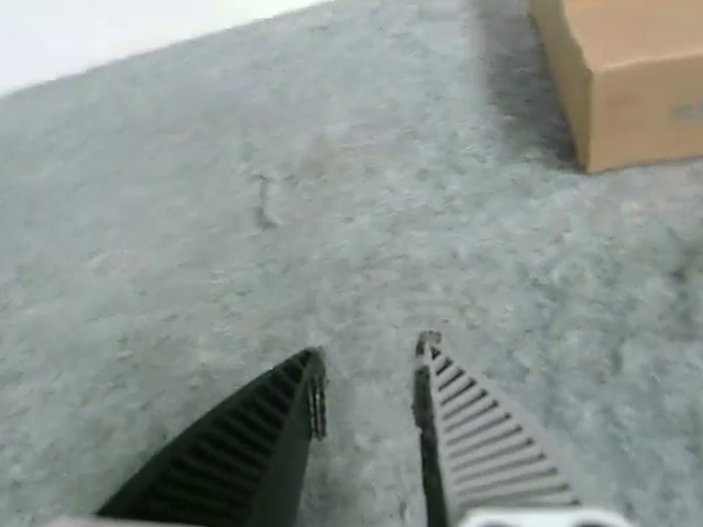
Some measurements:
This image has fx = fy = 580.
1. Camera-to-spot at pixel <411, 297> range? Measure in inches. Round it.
9 inches
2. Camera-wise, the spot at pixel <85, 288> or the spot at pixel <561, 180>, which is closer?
the spot at pixel <561, 180>
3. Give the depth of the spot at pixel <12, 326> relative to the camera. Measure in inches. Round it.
11 inches
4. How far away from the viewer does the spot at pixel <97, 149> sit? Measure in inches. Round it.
14 inches
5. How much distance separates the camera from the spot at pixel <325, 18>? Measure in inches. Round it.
16 inches
